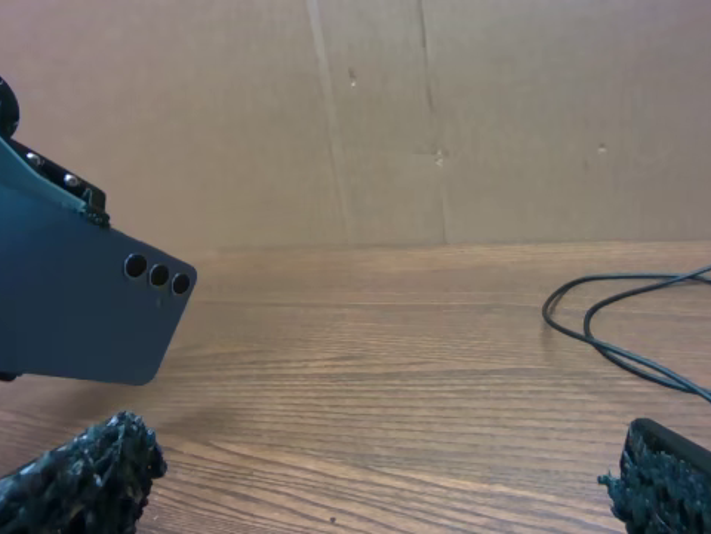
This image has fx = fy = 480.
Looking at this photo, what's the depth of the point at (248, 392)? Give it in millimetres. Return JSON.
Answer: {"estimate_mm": 435}
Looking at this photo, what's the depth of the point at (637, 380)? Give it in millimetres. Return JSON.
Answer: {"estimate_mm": 348}
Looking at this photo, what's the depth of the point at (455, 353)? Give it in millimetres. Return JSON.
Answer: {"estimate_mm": 425}
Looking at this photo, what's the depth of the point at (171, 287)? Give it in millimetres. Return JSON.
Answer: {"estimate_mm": 278}
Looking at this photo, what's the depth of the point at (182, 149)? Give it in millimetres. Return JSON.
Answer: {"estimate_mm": 762}
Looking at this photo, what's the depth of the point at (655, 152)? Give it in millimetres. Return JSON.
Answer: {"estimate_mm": 508}
